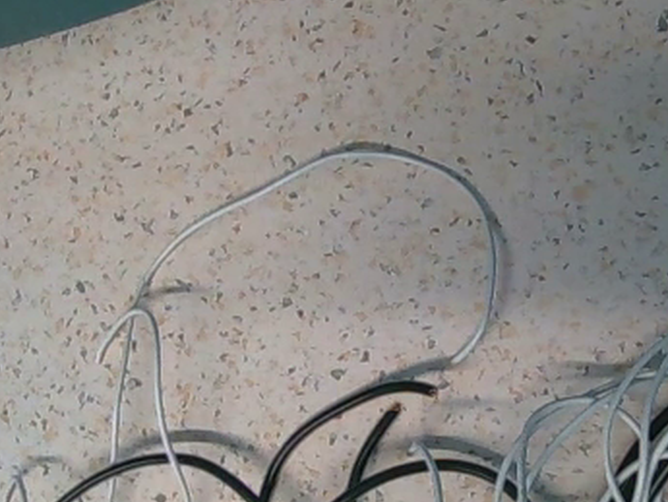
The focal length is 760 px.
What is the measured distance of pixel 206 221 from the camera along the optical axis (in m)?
0.239

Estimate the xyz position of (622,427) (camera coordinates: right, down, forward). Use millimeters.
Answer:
(71, 44, 178)

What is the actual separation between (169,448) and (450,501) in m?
0.079

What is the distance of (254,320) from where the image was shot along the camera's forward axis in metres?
0.231

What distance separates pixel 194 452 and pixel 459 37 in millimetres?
145

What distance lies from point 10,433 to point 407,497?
0.468ft

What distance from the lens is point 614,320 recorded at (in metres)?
0.184

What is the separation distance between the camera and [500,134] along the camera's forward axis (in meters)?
0.205

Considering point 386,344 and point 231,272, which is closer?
point 386,344

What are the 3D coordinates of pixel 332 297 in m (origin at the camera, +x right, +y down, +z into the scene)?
(0.000, 0.014, 0.221)

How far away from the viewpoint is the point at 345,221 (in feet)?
0.729

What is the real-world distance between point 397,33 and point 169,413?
133 millimetres

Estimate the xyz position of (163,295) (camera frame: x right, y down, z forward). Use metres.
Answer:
(-0.052, 0.014, 0.247)

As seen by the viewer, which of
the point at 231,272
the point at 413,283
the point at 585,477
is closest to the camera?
the point at 585,477

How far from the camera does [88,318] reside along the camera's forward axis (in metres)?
0.259

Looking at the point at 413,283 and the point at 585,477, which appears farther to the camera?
the point at 413,283

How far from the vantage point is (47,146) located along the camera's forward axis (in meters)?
0.277

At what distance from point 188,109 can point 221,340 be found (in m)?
0.074

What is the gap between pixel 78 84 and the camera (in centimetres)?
27.4

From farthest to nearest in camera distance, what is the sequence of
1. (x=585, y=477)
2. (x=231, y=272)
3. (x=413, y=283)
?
(x=231, y=272), (x=413, y=283), (x=585, y=477)

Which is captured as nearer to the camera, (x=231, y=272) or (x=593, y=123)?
(x=593, y=123)

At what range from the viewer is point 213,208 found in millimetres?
243

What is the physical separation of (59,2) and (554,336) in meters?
0.178
